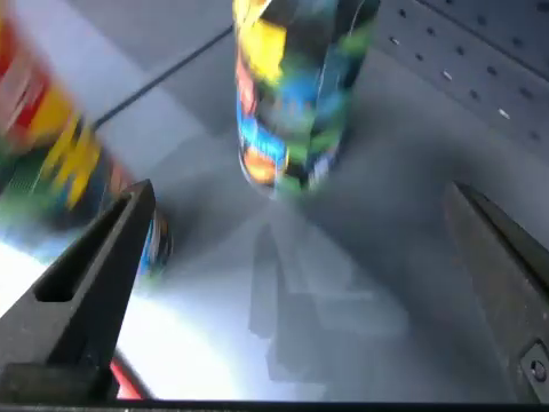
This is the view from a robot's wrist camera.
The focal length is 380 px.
camera range to the spot at x=249, y=188 (inches)	10.1
camera range to the spot at x=321, y=355 (inches)	8.4
camera range to the spot at x=438, y=176 (inches)	10.4
camera range to the spot at x=246, y=152 (inches)	9.0
camera range to the spot at x=47, y=238 (inches)	5.3
camera range to the spot at x=117, y=116 (inches)	11.1
